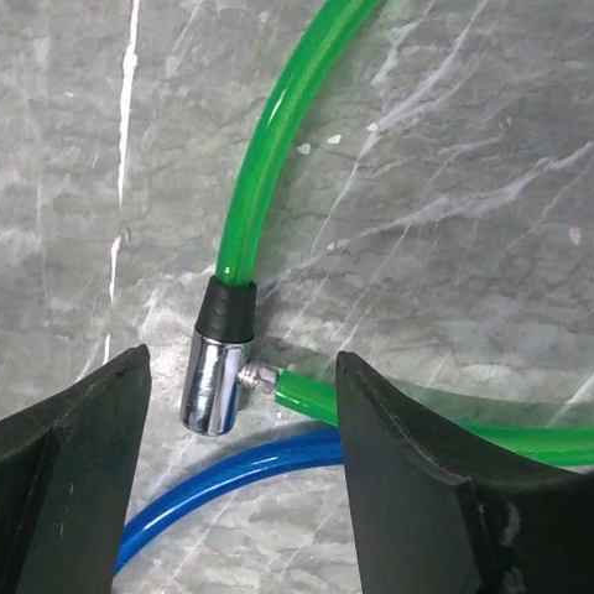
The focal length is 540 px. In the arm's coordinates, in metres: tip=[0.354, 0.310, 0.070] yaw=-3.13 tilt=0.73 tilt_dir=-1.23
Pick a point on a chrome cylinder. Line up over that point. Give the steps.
Chrome cylinder: at (213, 386)
Where the gripper would land: (288, 317)
Gap right in the picture: about -0.022 m
Gap up in the picture: about -0.023 m
Picture right, in the arm's axes = (cos(yaw), sin(yaw)) = (cos(-3.13), sin(-3.13)) = (-1.000, -0.012)
Picture up, in the arm's axes = (-sin(yaw), cos(yaw)) = (0.012, -1.000)
Move = gap right * picture right + gap up * picture up = -0.022 * (-1.000, -0.012) + (-0.023) * (0.012, -1.000) = (0.022, 0.023) m
Target = tip + move = (0.354, 0.310) + (0.022, 0.023) = (0.376, 0.333) m
Distance to move = sqrt(0.022^2 + 0.023^2) = 0.032 m
Lined up to begin with (within 0.02 m)? 0.032 >= 0.02, so no
